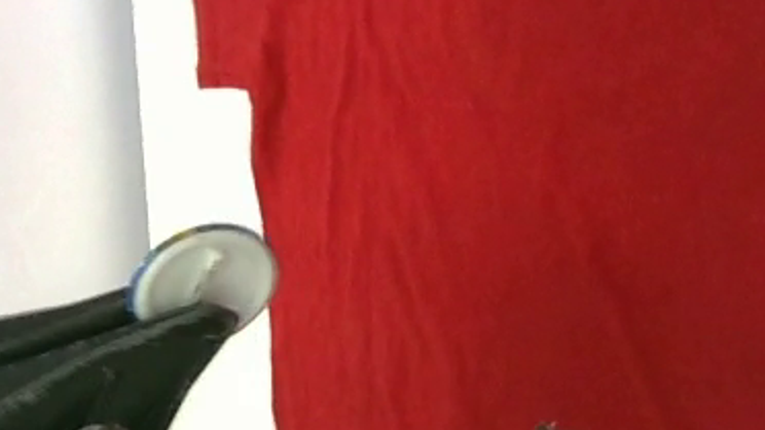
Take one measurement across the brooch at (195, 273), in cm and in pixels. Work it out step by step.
Actual size ≈ 3.8 cm
Edges: (138, 267), (271, 281)
Apparent size = √((271 − 138)² + (281 − 267)²) = 134 px
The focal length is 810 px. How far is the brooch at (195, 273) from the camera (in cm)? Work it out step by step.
Depth = focal length × actual size / apparent size = 810 × 3.8 / 134 = 23.0 cm
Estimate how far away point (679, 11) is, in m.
0.27
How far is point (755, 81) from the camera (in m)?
0.25
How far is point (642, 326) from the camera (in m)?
0.30
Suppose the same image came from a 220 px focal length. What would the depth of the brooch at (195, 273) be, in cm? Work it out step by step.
Depth = focal length × actual size / apparent size = 220 × 3.8 / 134 = 6.2 cm
